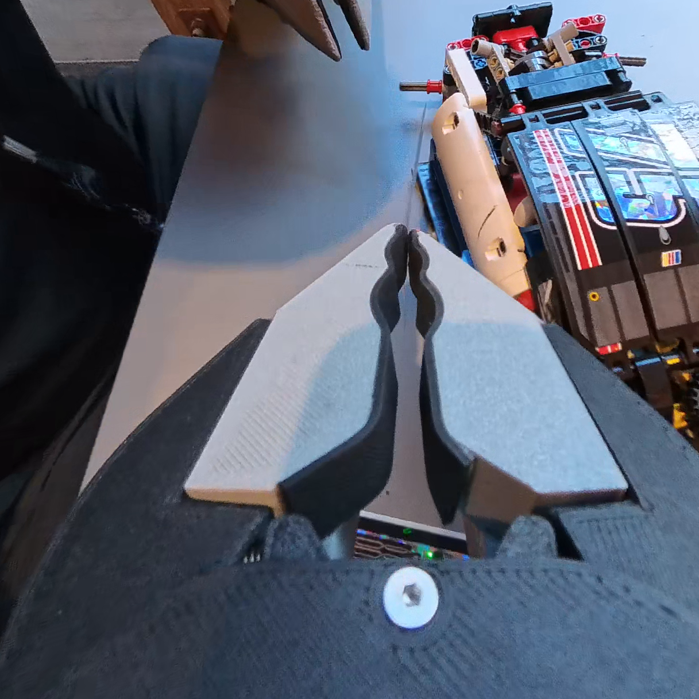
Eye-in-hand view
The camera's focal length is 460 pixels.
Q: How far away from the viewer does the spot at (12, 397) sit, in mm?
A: 300mm
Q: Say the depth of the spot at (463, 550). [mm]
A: 186mm
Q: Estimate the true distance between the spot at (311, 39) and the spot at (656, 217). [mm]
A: 165mm
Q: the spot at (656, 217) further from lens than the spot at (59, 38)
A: nope
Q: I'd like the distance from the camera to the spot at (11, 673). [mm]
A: 58mm
